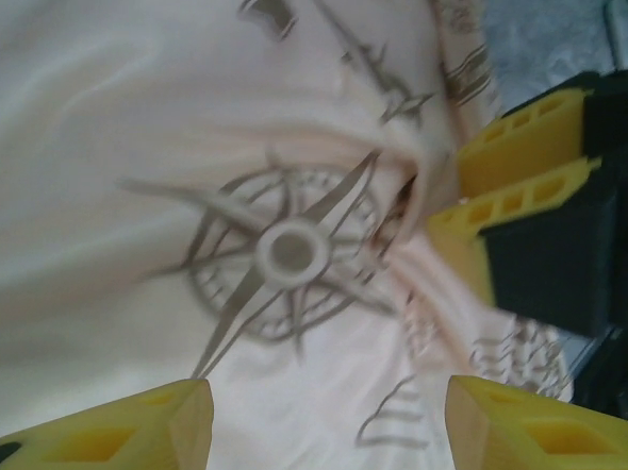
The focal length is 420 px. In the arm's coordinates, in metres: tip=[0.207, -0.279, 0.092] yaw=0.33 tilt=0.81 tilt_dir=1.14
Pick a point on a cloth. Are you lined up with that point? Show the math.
Cloth: pixel (135, 148)
Going straight down, the gripper lands at: (212, 358)
Error right in the image ≈ -0.028 m
Error up in the image ≈ 0.074 m
Image right, in the arm's axes = (cos(yaw), sin(yaw)) = (cos(0.33), sin(0.33)) = (0.946, 0.324)
Image up, in the arm's axes = (-sin(yaw), cos(yaw)) = (-0.324, 0.946)
Move = error right × image right + error up × image up = -0.028 × (0.946, 0.324) + 0.074 × (-0.324, 0.946) = (-0.050, 0.061) m
Goal = tip + move = (0.207, -0.279) + (-0.050, 0.061) = (0.157, -0.218) m
Length of the move = √((-0.050)² + 0.061²) = 0.079 m
Lined up (within 0.02 m)? 0.079 ≥ 0.02, so no
